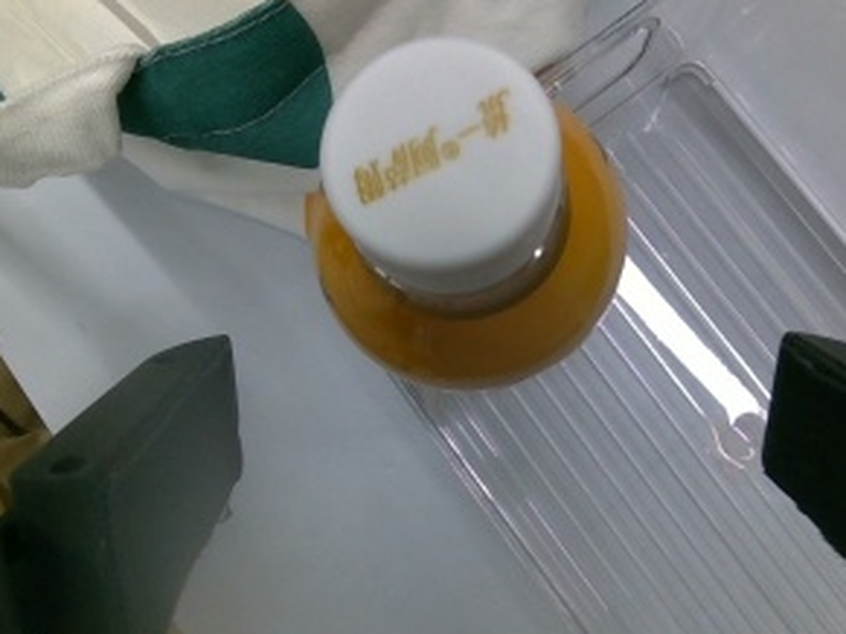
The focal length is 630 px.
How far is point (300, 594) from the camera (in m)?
0.248
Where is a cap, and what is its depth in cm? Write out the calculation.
Location: (443, 129)
Opposite edges: (440, 39), (440, 292)
Size in the image = 292 - 39 = 253 px
True size ≈ 3.1 cm
Depth = focal length · true size / size in the image = 630 · 3.1 / 253 = 7.7 cm
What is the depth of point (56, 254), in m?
0.268
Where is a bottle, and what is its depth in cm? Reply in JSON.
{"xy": [463, 216], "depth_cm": 7.5}
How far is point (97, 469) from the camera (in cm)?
6.3
